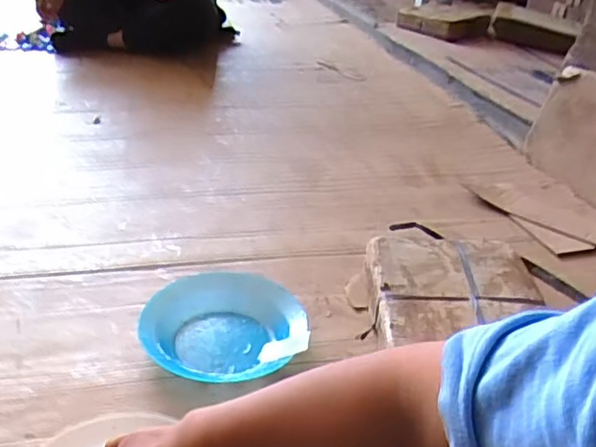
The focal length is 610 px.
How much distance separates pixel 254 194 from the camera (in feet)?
3.74

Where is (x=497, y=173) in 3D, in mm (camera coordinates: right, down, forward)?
(417, -105, 1302)

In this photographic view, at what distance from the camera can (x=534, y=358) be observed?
1.028 feet

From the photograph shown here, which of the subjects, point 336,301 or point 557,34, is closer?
point 336,301

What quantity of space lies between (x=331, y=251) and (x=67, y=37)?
3.724 feet

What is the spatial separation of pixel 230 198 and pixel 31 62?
2.734 ft

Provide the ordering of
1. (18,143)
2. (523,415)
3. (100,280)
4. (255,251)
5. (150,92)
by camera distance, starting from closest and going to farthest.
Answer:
(523,415) → (100,280) → (255,251) → (18,143) → (150,92)

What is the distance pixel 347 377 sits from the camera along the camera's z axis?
428mm

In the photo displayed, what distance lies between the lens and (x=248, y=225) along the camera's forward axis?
104.5 cm

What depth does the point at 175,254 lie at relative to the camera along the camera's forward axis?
95.8 centimetres

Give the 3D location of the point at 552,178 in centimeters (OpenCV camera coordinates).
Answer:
(53.2, -9.4, 131.2)

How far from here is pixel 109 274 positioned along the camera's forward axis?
2.968 feet

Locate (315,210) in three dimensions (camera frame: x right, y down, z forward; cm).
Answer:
(3.2, -2.3, 110.6)

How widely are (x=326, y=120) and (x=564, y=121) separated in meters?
0.52

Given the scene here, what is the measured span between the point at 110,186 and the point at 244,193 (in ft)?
0.82

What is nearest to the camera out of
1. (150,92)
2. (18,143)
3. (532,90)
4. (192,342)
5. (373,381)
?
(373,381)

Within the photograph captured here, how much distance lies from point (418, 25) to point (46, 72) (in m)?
1.26

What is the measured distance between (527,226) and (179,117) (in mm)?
771

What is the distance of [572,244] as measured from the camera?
1.08 metres

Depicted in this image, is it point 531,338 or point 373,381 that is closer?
point 531,338

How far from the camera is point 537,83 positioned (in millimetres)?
1776

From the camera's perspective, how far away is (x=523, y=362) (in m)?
0.32

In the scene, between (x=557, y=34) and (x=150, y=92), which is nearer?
(x=150, y=92)
